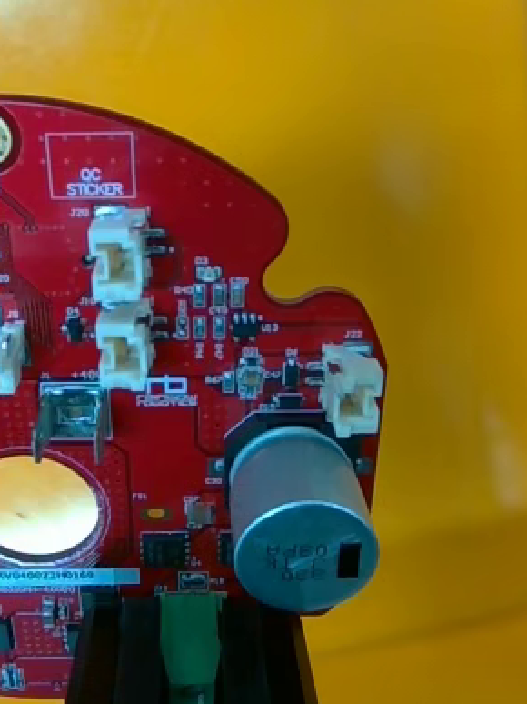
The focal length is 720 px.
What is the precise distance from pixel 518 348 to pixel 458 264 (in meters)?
0.036

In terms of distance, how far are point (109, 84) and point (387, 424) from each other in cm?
13.3

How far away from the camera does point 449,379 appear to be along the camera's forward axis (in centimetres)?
23.0

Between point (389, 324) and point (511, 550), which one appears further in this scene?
point (511, 550)

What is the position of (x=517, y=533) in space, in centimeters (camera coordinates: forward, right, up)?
(26.0, 8.6, -6.2)

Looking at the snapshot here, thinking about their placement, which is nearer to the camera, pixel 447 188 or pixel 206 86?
pixel 206 86

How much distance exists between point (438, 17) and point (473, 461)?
0.138 metres

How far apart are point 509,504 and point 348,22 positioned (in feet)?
0.544

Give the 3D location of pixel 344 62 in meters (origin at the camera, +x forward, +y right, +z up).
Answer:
(0.186, 0.021, 0.077)

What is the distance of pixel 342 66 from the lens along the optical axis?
0.610ft

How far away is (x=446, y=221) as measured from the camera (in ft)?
0.684

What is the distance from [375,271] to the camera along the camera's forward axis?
0.211 meters

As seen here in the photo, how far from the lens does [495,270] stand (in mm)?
217

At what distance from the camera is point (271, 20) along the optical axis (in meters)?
0.179

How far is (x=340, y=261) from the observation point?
0.208m

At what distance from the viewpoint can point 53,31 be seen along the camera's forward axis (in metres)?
0.171

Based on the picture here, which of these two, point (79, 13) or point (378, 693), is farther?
point (378, 693)

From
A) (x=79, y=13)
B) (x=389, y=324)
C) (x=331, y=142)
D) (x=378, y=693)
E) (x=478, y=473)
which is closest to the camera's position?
(x=79, y=13)

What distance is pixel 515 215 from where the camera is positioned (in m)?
0.211

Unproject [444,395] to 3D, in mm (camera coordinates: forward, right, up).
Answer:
(232, 56, -13)

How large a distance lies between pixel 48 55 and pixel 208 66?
42 millimetres

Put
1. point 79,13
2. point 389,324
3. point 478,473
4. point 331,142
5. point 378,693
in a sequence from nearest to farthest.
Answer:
point 79,13, point 331,142, point 389,324, point 478,473, point 378,693

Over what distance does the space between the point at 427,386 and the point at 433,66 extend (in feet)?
0.315
